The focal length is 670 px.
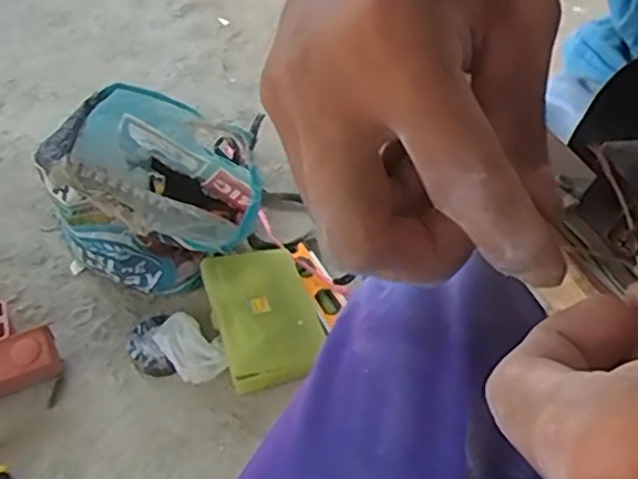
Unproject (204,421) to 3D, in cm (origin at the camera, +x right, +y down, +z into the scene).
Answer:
(-12.3, 19.6, 71.5)

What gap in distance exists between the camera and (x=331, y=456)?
0.177 m

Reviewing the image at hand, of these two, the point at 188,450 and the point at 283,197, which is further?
the point at 283,197

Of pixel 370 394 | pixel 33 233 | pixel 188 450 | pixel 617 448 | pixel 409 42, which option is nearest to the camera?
pixel 617 448

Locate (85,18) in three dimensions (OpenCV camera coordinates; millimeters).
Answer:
(-473, -449, 1340)

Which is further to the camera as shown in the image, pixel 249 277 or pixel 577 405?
pixel 249 277

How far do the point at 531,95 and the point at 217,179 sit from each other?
2.012ft

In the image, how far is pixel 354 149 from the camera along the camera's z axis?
6.55 inches

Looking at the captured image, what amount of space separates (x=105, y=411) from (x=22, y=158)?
0.484 m

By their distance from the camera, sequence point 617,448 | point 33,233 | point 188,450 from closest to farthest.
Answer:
point 617,448, point 188,450, point 33,233

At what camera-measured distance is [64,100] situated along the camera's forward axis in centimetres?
112.7

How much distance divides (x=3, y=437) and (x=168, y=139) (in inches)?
14.06

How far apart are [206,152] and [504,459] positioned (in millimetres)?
594

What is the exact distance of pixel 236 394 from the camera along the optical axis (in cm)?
73.8

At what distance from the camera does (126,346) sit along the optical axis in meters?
0.768

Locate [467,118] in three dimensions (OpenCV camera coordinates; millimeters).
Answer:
(34, -28, 153)

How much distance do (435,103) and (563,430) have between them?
7.6 cm

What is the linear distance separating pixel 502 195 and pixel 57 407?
680 millimetres

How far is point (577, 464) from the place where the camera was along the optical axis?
4.10 inches

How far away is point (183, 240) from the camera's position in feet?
2.220

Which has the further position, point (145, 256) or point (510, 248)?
point (145, 256)

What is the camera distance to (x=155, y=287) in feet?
2.659

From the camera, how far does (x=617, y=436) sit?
102 millimetres
